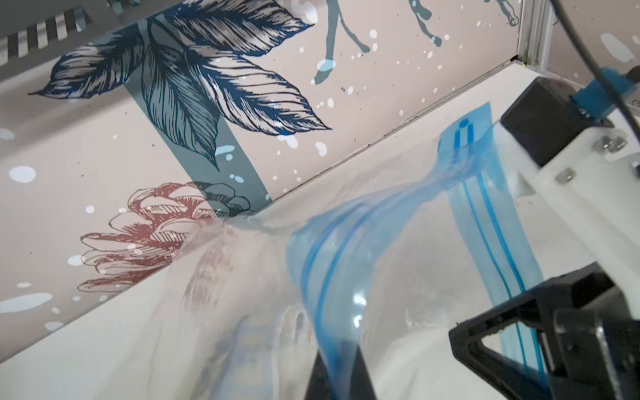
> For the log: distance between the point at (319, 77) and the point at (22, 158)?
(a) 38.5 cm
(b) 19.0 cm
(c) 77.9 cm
a
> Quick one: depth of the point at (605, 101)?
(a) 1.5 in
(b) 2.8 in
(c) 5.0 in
c
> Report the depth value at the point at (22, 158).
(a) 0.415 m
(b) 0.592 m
a
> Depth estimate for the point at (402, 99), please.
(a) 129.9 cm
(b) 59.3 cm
b
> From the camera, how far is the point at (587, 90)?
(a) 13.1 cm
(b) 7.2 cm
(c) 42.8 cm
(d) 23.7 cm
a
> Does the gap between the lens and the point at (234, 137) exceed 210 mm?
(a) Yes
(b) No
a
